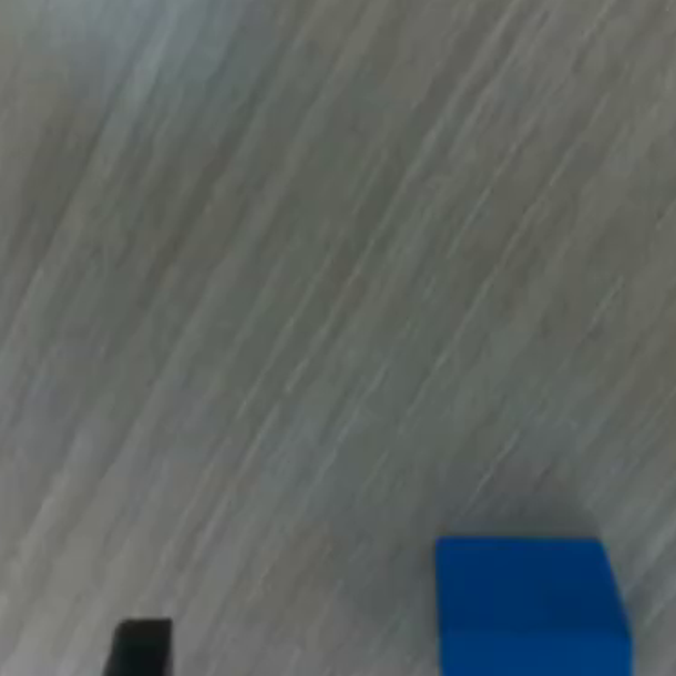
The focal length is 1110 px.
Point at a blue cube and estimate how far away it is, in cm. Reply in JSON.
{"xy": [534, 622], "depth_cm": 15.3}
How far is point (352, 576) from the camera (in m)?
0.181
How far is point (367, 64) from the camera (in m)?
0.156
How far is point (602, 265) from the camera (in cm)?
16.1
